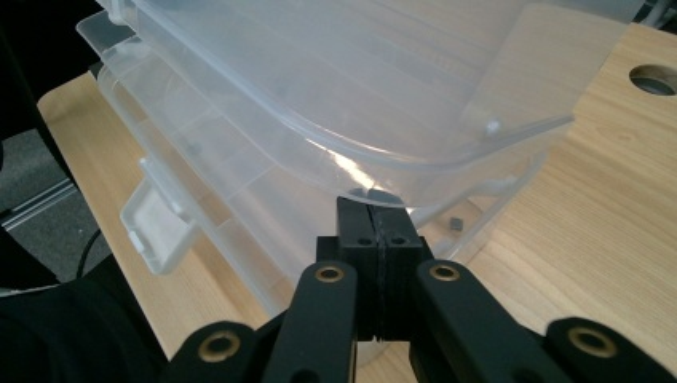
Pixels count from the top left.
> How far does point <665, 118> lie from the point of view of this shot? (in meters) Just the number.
0.327
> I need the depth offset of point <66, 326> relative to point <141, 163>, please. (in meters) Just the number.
0.067
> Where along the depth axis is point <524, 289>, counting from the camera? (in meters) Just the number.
0.254
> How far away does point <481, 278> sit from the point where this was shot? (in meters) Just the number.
0.263
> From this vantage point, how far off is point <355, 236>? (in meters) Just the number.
0.082
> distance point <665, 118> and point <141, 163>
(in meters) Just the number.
0.456
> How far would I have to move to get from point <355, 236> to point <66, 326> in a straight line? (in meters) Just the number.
0.344
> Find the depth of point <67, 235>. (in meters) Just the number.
1.154
